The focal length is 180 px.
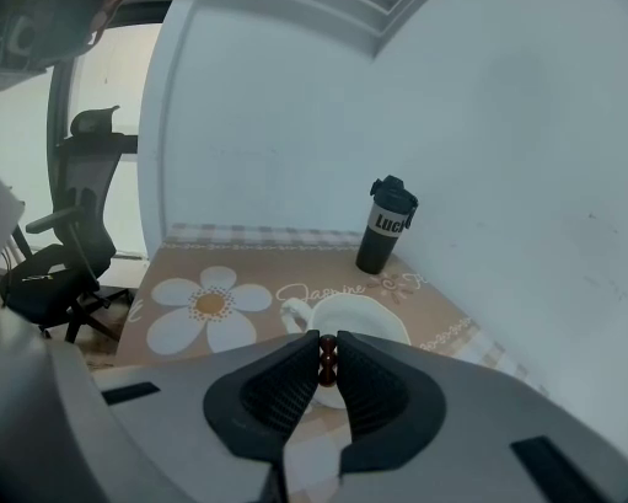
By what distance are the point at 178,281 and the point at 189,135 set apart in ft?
2.56

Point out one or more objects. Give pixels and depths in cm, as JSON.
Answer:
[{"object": "dark tumbler", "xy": [387, 224], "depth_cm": 33.3}, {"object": "spoon", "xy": [327, 359], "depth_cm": 10.3}]

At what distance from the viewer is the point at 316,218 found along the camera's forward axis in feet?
3.47

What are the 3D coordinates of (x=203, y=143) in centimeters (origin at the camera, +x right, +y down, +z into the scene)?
(-51.3, -48.4, 70.4)

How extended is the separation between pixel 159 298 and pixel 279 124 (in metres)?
0.85

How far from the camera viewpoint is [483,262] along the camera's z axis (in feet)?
1.07

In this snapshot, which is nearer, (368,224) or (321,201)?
(368,224)

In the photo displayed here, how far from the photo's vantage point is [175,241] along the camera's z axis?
1.104 ft

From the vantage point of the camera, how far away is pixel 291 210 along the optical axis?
0.99 meters

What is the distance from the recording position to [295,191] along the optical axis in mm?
944

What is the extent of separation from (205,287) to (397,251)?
1.823 feet

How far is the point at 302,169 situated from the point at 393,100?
1.742 ft

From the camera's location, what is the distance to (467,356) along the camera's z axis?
235 millimetres

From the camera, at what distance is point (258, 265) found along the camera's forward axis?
34.5 cm

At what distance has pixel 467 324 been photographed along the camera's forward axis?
304 mm

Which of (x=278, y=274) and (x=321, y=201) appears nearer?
(x=278, y=274)

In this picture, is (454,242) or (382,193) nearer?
(382,193)

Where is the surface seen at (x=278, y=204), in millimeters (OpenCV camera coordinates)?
(-191, -246, 957)
